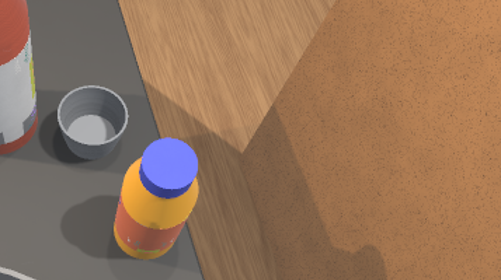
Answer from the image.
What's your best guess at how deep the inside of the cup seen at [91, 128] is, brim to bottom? 30 millimeters
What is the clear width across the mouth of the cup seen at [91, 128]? 43 millimeters
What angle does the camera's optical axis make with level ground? 57 deg
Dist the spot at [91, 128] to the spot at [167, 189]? 142 millimeters
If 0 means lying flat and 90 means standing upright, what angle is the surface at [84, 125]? 1 deg
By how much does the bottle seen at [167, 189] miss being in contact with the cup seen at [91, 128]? 34 millimeters
